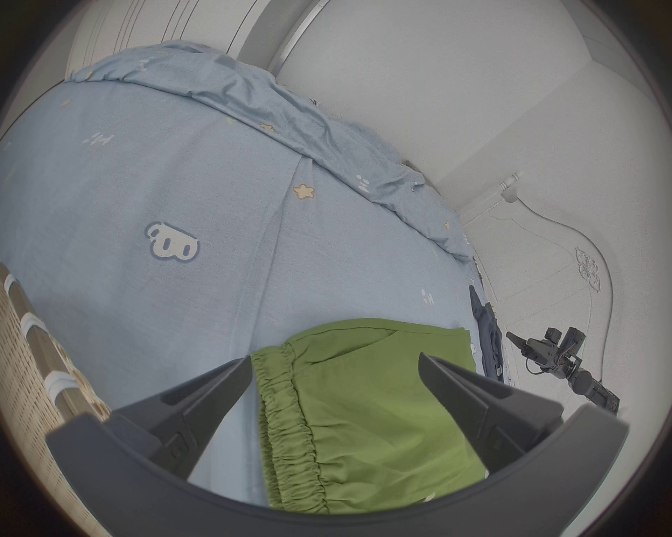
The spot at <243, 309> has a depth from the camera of 137mm.
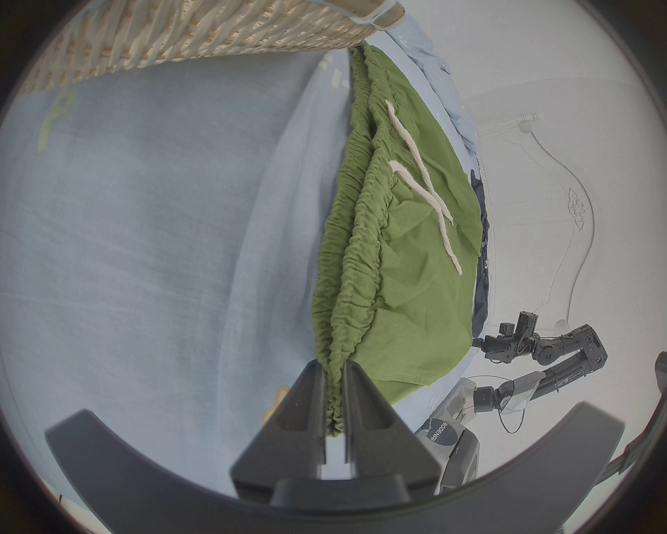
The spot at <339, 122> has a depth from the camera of 112mm.
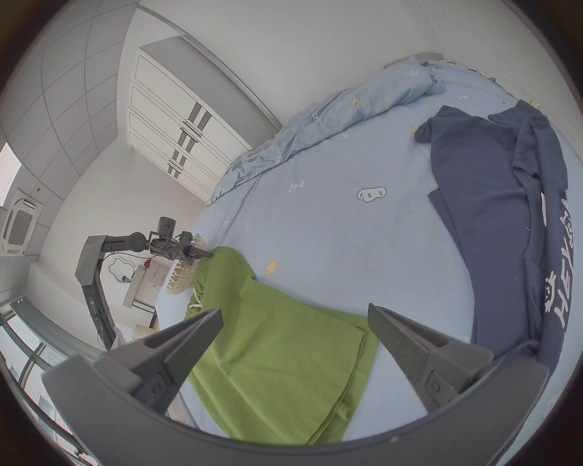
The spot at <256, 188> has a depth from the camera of 647mm.
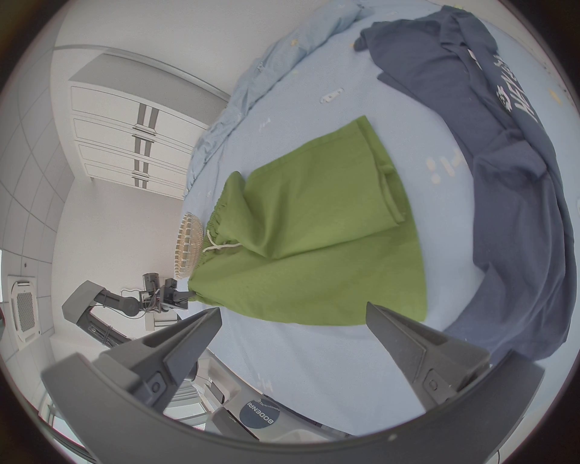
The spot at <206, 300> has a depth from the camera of 354mm.
